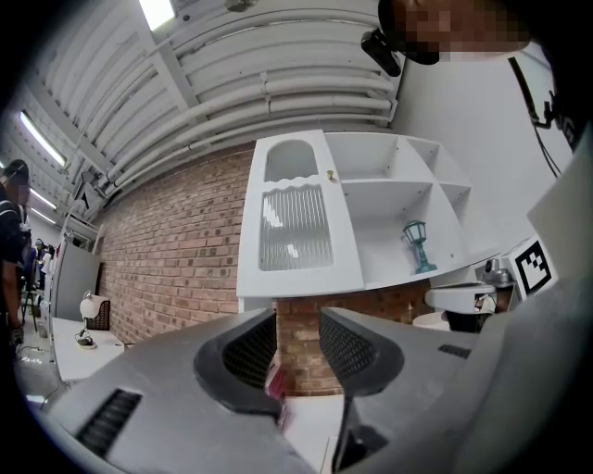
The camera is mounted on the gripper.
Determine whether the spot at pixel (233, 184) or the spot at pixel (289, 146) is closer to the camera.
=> The spot at pixel (289, 146).
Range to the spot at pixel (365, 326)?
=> Around 68 millimetres.
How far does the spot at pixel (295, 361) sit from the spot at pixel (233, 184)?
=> Around 1096 millimetres.
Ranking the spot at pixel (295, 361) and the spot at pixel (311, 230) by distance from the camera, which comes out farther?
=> The spot at pixel (295, 361).
